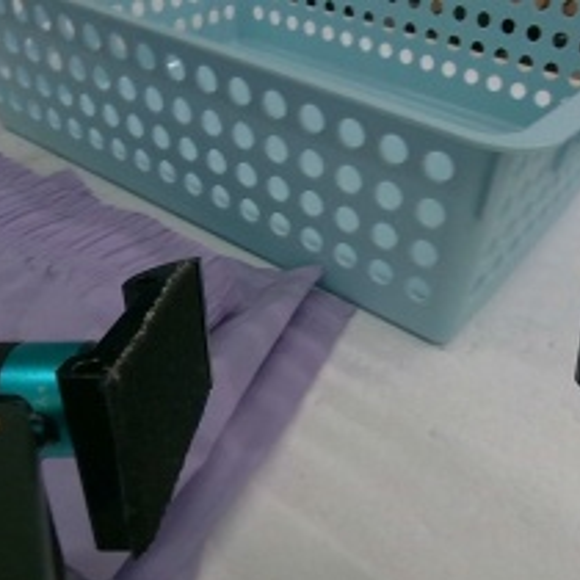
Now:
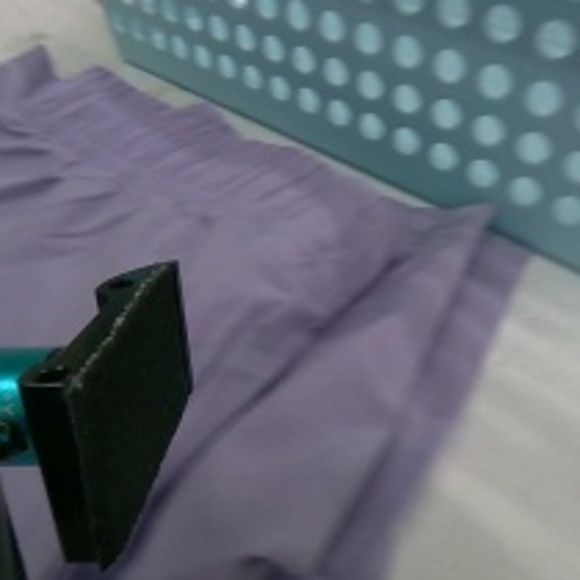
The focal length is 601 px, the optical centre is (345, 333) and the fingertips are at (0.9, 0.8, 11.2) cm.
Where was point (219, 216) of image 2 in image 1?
[64, 271]
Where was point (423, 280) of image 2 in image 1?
[250, 330]
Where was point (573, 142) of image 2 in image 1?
[374, 215]
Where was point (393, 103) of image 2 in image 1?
[237, 178]
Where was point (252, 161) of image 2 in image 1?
[103, 223]
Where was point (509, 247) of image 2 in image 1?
[336, 302]
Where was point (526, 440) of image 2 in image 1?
[332, 469]
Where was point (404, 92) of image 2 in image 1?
[244, 169]
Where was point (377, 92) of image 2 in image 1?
[222, 168]
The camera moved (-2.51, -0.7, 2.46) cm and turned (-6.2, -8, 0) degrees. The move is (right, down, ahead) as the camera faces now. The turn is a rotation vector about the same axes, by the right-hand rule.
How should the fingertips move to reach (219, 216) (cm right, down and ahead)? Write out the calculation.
Match in image 1: (64, 271)
Lens distortion: small
With the camera's turn undone = (64, 271) rotated by (6.2, 8, 0) degrees = (157, 209)
Parallax in x = 157 − 219 = -62 px
Pixels from centre = 157 − 345 = -188 px
Depth = (focal length × move right − pixels from centre × move ahead) / parallax = (601 × (-2.51) − (-188) × 2.46) / (-62) = (-1508.51 − (-462.48)) / (-62) = -1046.03 / (-62) = 16.9 cm
Right of the camera = (x − centre x) × depth / focal length = (219 − 345) × 16.9 / 601 = -3.5 cm
Down from the camera = (y − centre y) × depth / focal length = (216 − 333) × 16.9 / 601 = -3.3 cm
Offset = (right, down, depth) − fingertips = (-3.5, -3.3, 16.9) − (0.9, 0.8, 11.2) = (-4.4, -4.1, 5.7) cm
Would the fingertips close on that exact spot? no
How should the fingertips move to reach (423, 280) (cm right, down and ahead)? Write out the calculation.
Match in image 1: (250, 330)
Lens distortion: small
With the camera's turn undone = (250, 330) rotated by (6.2, 8, 0) degrees = (334, 265)
Parallax in x = 334 − 423 = -89 px
Pixels from centre = 334 − 345 = -11 px
Depth = (focal length × move right − pixels from centre × move ahead) / parallax = (601 × (-2.51) − (-11) × 2.46) / (-89) = (-1508.51 − (-27.06)) / (-89) = -1481.45 / (-89) = 16.6 cm
Right of the camera = (x − centre x) × depth / focal length = (423 − 345) × 16.6 / 601 = 2.2 cm
Down from the camera = (y − centre y) × depth / focal length = (280 − 333) × 16.6 / 601 = -1.5 cm
Offset = (right, down, depth) − fingertips = (2.2, -1.5, 16.6) − (0.9, 0.8, 11.2) = (1.3, -2.3, 5.4) cm
Would the fingertips close on that exact spot? no
